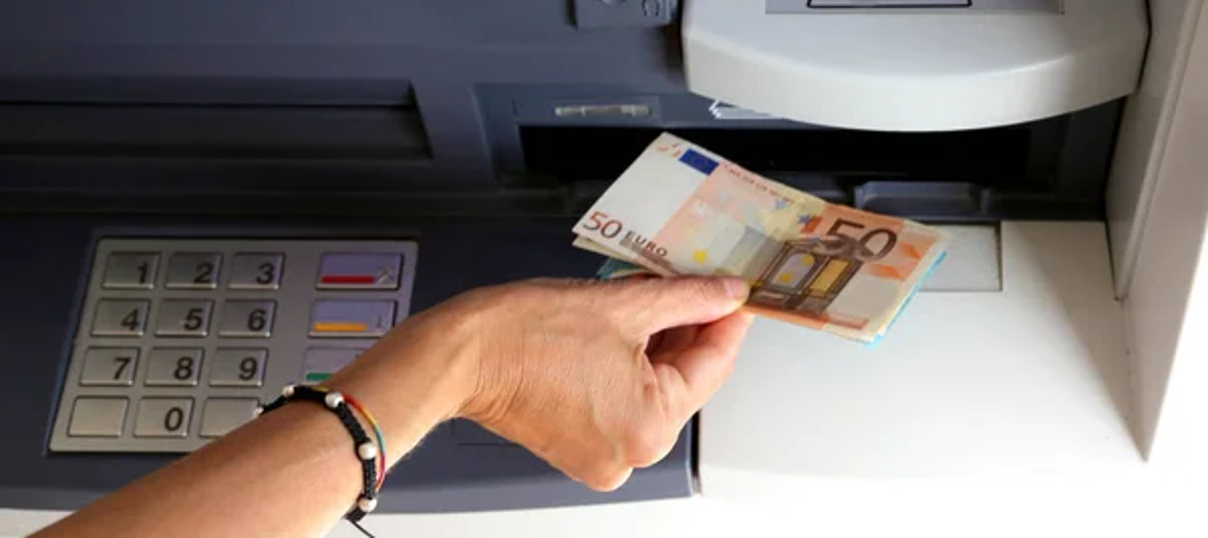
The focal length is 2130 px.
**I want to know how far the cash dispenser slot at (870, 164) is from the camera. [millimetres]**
Roughly 906 mm.

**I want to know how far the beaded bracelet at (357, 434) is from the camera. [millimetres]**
Roughly 793 mm.

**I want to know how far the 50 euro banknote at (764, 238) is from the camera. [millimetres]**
Roughly 877 mm.

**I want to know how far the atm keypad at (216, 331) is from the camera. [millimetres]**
Roughly 902 mm.

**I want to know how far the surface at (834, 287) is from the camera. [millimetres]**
Roughly 860 mm.

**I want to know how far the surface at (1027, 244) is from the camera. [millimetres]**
Roughly 895 mm.

